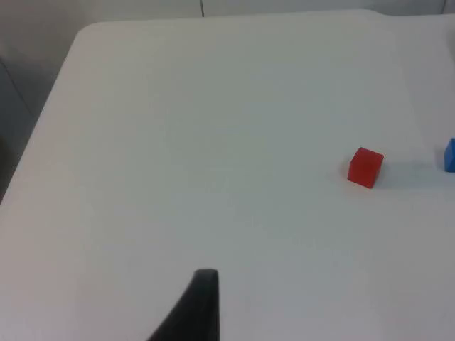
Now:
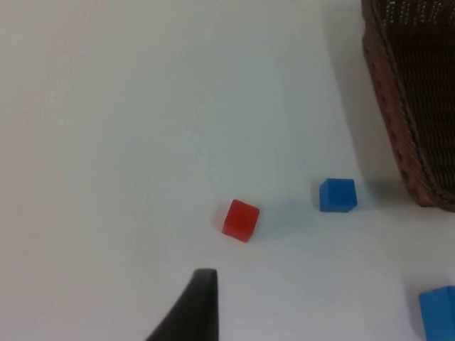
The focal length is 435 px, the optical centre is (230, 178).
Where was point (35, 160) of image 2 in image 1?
[200, 123]
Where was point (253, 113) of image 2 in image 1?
[379, 99]
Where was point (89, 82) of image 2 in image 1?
[245, 78]
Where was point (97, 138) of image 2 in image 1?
[247, 111]
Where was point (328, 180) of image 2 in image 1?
[451, 140]
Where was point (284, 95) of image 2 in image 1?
[409, 87]
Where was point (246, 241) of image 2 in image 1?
[370, 187]
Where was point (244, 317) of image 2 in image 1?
[366, 243]
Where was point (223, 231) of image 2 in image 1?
[348, 178]
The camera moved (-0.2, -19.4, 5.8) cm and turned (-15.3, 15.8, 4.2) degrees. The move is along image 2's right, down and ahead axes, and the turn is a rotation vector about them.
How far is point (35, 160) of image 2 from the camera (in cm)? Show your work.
In image 1: (200, 123)
Lens distortion: small
Without the rotation = (200, 123) rotated by (15.3, -15.8, -4.2) degrees = (56, -3)
Parallax in y = -3 - 160 = -163 px
Pixels from centre = -3 - 178 = -181 px
Depth = (focal length × move down - pixels from centre × move ahead) / parallax = (435 × (-19.4) - (-181) × 5.8) / (-163) = (-8439 - (-1049.8)) / (-163) = -7389.2 / (-163) = 45.3 cm
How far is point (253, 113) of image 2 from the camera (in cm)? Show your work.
In image 1: (379, 99)
Lens distortion: small
Without the rotation = (379, 99) rotated by (15.3, -15.8, -4.2) degrees = (250, -30)
Parallax in y = -30 - 113 = -143 px
Pixels from centre = -30 - 178 = -208 px
Depth = (focal length × move down - pixels from centre × move ahead) / parallax = (435 × (-19.4) - (-208) × 5.8) / (-143) = (-8439 - (-1206.4)) / (-143) = -7232.6 / (-143) = 50.6 cm
